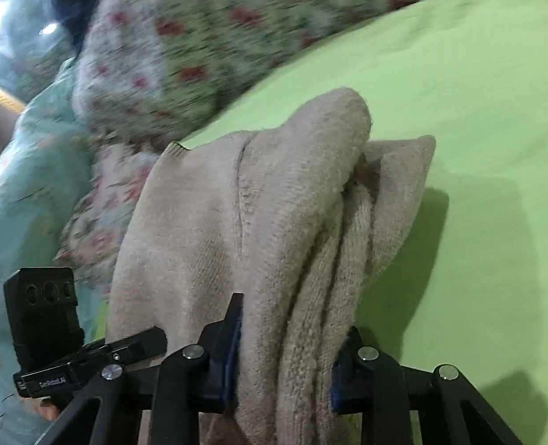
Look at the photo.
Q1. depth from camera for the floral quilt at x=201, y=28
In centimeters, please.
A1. 31.1 cm

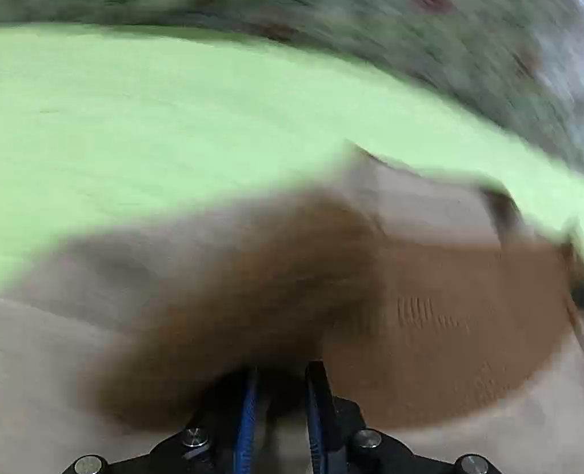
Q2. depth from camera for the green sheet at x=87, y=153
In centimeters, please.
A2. 14.4 cm

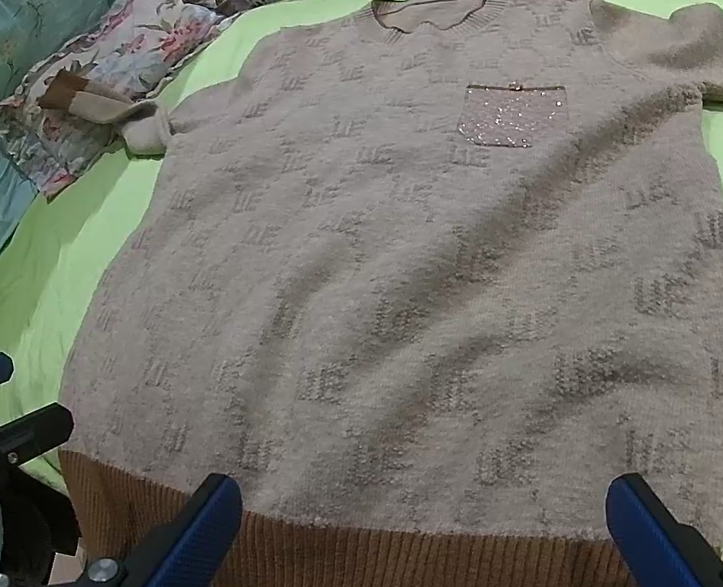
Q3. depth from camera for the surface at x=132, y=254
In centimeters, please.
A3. 32.9 cm

